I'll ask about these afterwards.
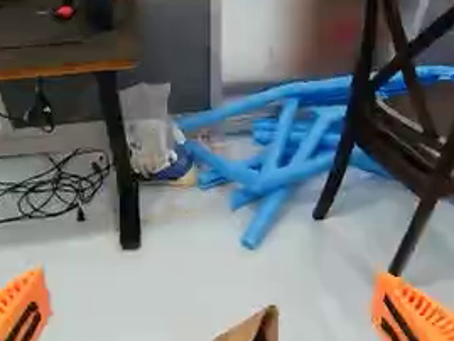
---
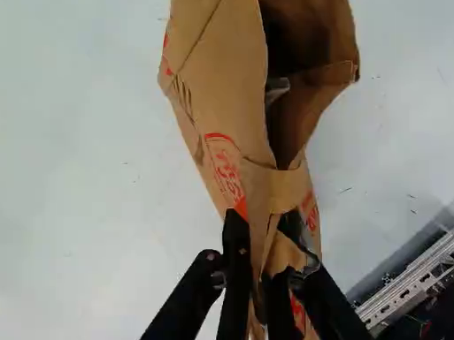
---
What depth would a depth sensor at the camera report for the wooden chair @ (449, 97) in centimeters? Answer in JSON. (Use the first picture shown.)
{"estimate_cm": 119}
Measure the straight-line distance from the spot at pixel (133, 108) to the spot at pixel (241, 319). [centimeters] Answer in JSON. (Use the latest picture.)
{"estimate_cm": 41}
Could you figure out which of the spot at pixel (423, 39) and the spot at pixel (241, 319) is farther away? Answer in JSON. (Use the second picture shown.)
{"estimate": "spot at pixel (423, 39)"}
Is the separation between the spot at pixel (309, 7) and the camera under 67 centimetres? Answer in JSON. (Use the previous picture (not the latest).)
{"estimate": false}
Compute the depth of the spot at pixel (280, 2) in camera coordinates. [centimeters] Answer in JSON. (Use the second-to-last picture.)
{"estimate_cm": 155}
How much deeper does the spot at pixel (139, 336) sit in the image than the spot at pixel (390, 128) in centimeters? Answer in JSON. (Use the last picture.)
{"estimate_cm": 25}
